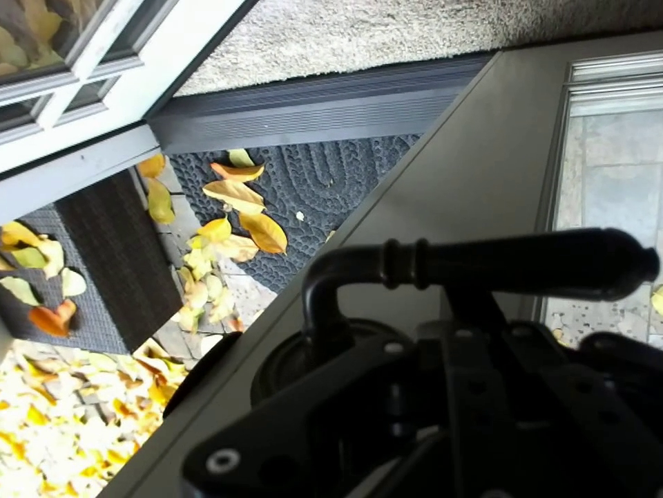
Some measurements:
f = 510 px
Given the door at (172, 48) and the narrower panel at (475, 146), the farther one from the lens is the door.
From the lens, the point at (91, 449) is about 321.9 cm away.
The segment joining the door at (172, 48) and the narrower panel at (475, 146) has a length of 85.2 cm.
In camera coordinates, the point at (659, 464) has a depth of 7.1 cm.
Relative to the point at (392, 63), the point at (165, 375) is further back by 134.2 cm.
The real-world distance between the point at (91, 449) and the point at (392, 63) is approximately 311.8 cm.
